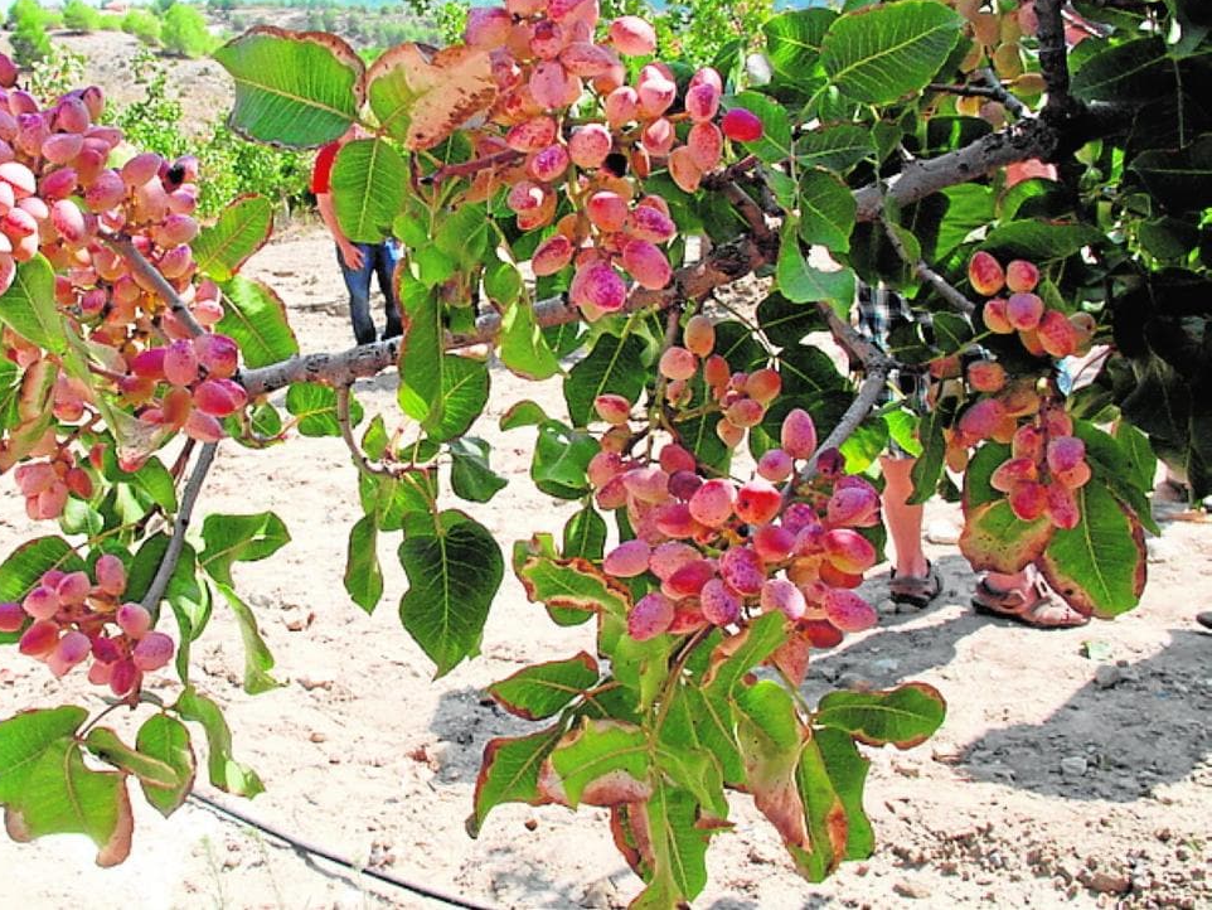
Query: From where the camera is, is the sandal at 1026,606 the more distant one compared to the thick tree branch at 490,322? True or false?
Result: True.
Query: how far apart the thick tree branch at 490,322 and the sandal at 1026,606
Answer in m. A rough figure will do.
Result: 2.8 meters
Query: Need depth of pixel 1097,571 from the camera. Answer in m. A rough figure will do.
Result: Approximately 1.7 meters.
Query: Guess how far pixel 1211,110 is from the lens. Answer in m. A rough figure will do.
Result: 1.7 meters from the camera.
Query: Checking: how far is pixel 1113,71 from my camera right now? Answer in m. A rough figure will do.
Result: Around 1.8 meters.
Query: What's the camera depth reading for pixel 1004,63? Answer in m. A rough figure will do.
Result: Its depth is about 1.9 meters.
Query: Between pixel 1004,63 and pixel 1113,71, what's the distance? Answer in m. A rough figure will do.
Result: They're about 0.2 meters apart.
